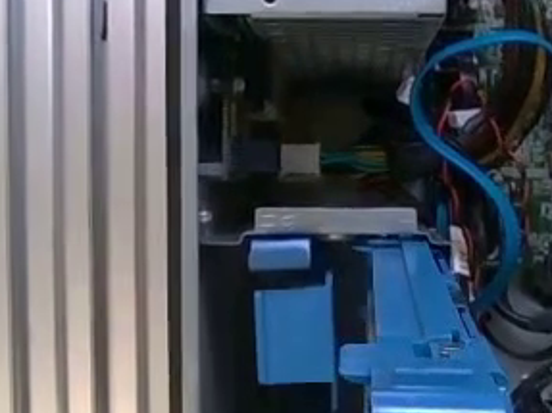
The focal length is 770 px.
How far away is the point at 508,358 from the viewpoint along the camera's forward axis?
0.34 meters

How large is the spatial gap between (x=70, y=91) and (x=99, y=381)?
0.14 metres

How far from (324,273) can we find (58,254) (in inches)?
7.77

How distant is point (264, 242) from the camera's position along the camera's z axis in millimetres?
208

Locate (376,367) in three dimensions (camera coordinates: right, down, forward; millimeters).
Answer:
(17, 28, 130)

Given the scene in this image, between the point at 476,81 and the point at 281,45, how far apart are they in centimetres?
9.8

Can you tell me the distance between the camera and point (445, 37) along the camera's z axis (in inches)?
12.24

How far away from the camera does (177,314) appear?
0.662ft

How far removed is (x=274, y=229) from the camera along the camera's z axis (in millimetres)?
208

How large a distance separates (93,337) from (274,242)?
0.627 feet

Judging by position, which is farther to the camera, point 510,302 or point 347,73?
point 510,302

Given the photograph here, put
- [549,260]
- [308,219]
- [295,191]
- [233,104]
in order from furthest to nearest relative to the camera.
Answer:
[549,260]
[295,191]
[233,104]
[308,219]

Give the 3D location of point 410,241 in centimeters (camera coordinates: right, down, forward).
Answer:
(3.8, 1.0, 21.2)

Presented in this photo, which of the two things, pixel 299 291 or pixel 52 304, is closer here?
pixel 299 291

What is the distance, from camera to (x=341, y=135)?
0.34m

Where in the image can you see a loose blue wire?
(501, 206)

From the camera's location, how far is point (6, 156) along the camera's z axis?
37.1cm

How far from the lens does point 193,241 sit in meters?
0.20
